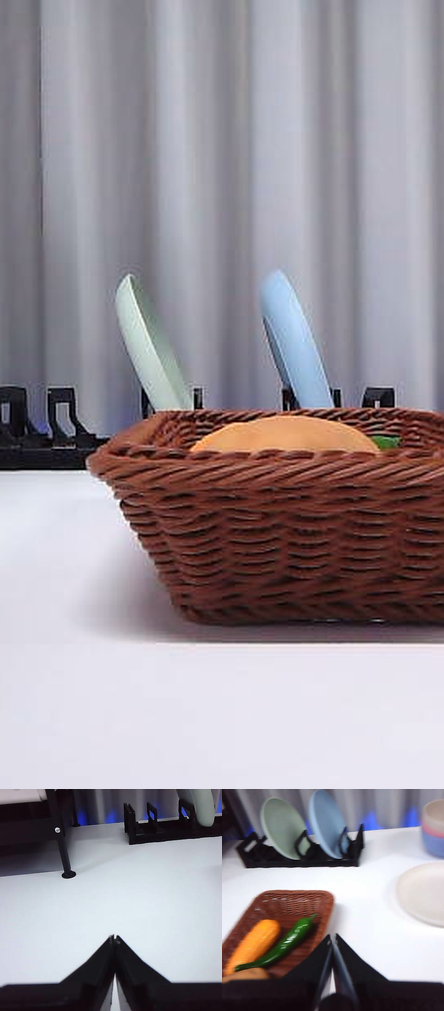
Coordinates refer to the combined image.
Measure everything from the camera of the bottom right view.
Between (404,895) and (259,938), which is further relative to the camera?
(404,895)

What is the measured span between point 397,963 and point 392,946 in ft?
0.126

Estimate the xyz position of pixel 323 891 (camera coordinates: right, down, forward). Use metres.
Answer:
(-0.020, -0.018, 0.453)

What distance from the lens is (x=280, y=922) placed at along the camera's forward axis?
0.483 meters

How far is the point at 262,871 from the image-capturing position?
0.685 meters

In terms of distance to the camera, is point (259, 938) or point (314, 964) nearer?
point (314, 964)

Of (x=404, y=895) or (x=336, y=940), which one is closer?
(x=336, y=940)

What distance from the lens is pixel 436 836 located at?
0.513 metres

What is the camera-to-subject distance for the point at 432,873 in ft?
1.714

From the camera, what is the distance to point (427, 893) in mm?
484

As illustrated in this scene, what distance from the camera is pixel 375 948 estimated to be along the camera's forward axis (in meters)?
0.407

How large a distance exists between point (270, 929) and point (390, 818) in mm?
568

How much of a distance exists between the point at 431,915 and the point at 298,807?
611 millimetres

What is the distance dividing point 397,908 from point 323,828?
309 mm

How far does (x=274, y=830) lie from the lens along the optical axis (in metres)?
0.613

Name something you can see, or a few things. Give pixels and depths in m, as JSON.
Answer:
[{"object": "blue plate", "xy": [329, 824], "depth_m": 0.630}, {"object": "potato", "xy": [246, 973], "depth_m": 0.331}, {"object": "orange corn", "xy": [253, 943], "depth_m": 0.389}, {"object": "dark green cucumber", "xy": [285, 941], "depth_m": 0.402}, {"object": "white plate", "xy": [440, 893], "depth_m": 0.476}, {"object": "black dish rack", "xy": [301, 853], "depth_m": 0.649}]

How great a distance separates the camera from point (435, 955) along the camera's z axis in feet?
1.229

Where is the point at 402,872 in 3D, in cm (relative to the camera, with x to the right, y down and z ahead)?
(18.8, -7.6, 56.3)
